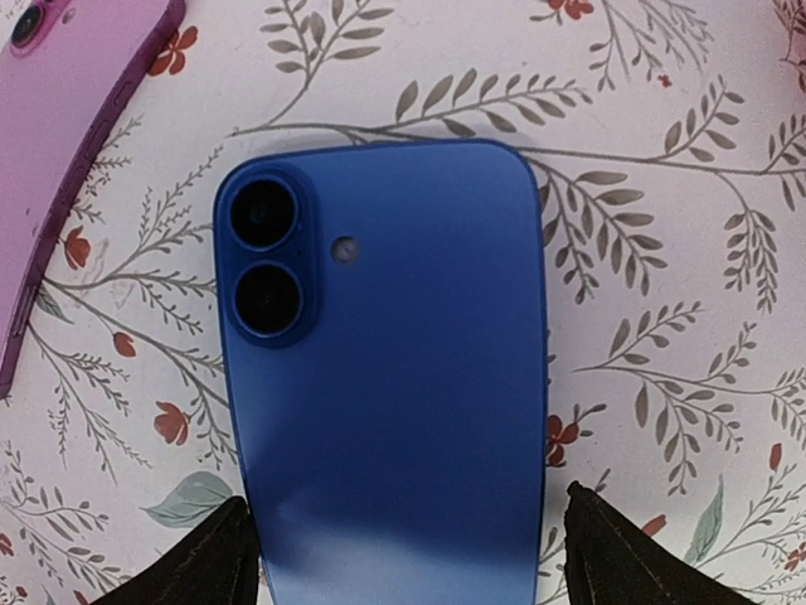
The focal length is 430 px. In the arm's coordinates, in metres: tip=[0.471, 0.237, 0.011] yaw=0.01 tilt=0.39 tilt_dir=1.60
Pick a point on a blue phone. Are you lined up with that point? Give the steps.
Blue phone: pixel (379, 267)
Going straight down, the gripper lands at: (410, 519)
Error right in the image: about -0.004 m
Error up in the image: about 0.059 m
Image right, in the arm's axes = (cos(yaw), sin(yaw)) = (cos(0.01), sin(0.01)) = (1.000, 0.010)
Image up, in the arm's axes = (-sin(yaw), cos(yaw)) = (-0.010, 1.000)
Move = error right * image right + error up * image up = -0.004 * (1.000, 0.010) + 0.059 * (-0.010, 1.000) = (-0.005, 0.059) m
Goal = tip + move = (0.471, 0.237) + (-0.005, 0.059) = (0.466, 0.296) m
Distance to move = sqrt((-0.005)^2 + 0.059^2) = 0.059 m
Lined up (within 0.02 m)? 0.059 >= 0.02, so no
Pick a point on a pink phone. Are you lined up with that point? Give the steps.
Pink phone: pixel (77, 57)
Going straight down, the gripper lands at: (410, 519)
Error right in the image: about -0.093 m
Error up in the image: about 0.125 m
Image right, in the arm's axes = (cos(yaw), sin(yaw)) = (cos(0.01), sin(0.01)) = (1.000, 0.010)
Image up, in the arm's axes = (-sin(yaw), cos(yaw)) = (-0.010, 1.000)
Move = error right * image right + error up * image up = -0.093 * (1.000, 0.010) + 0.125 * (-0.010, 1.000) = (-0.094, 0.124) m
Goal = tip + move = (0.471, 0.237) + (-0.094, 0.124) = (0.377, 0.361) m
Distance to move = sqrt((-0.094)^2 + 0.124^2) = 0.156 m
Lined up (within 0.02 m)? 0.156 >= 0.02, so no
